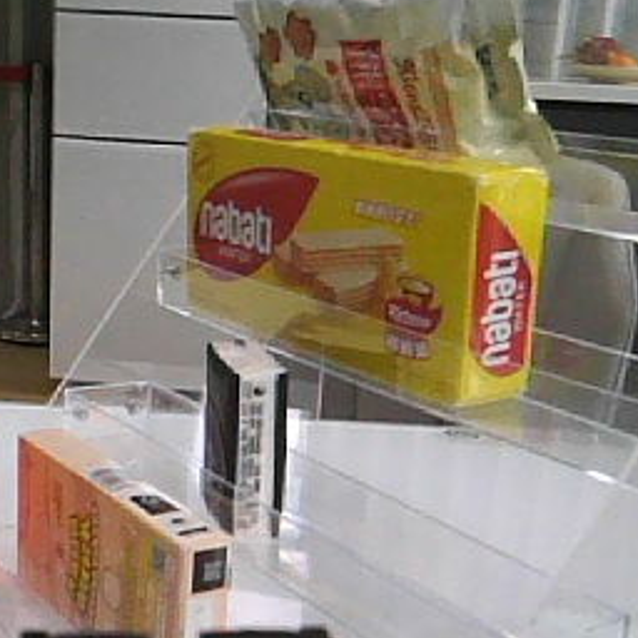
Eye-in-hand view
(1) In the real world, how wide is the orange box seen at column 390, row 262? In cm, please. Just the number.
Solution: 9.1
